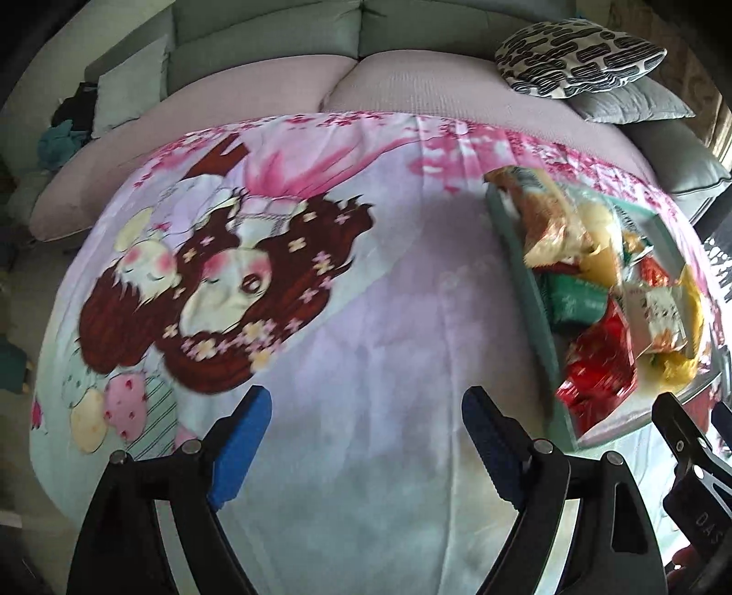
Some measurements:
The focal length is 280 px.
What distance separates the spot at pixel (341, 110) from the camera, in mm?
363
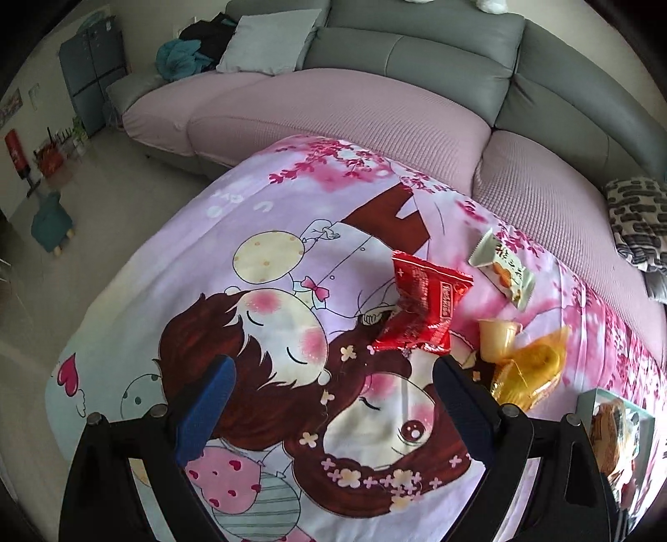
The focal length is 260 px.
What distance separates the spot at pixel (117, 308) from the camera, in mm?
193
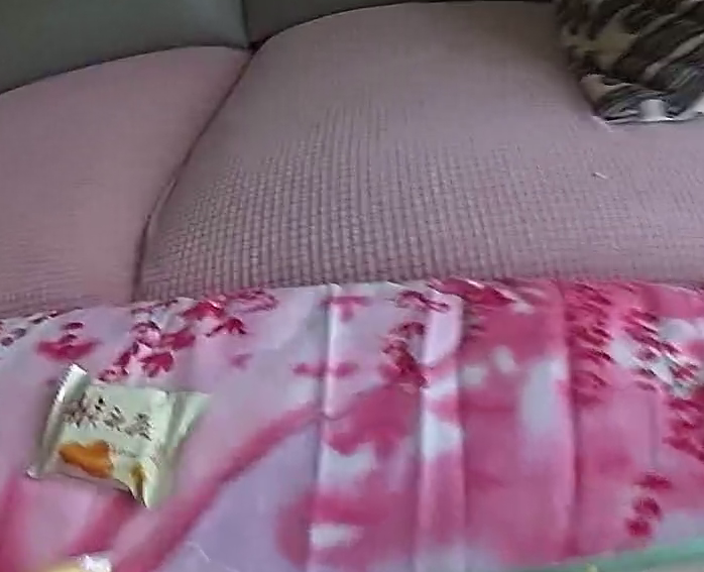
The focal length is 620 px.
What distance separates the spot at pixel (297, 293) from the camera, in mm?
358
